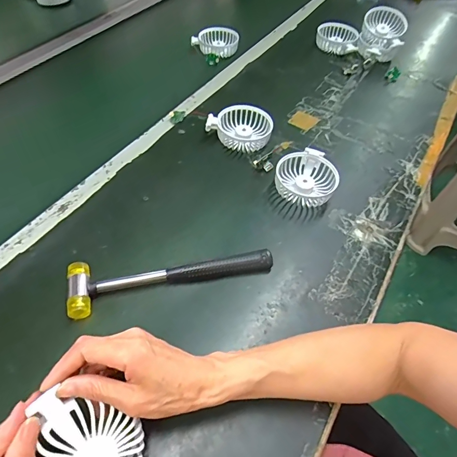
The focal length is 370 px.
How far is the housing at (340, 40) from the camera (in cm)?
84.0
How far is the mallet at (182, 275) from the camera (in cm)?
44.4
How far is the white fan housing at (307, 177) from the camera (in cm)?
54.8
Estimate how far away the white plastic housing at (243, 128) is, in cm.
61.6
